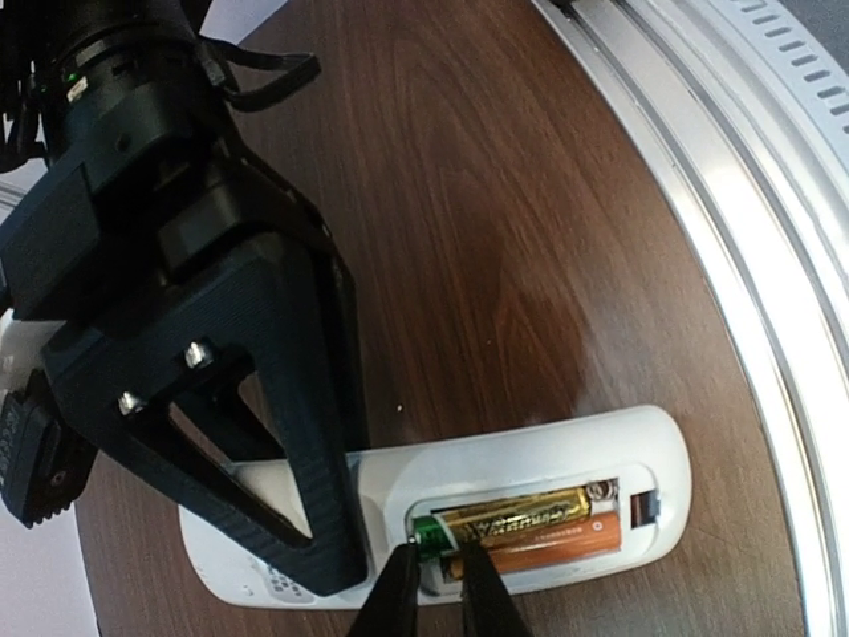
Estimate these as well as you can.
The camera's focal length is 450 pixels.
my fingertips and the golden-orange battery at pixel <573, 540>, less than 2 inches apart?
Yes.
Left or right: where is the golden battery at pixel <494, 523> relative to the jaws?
Right.
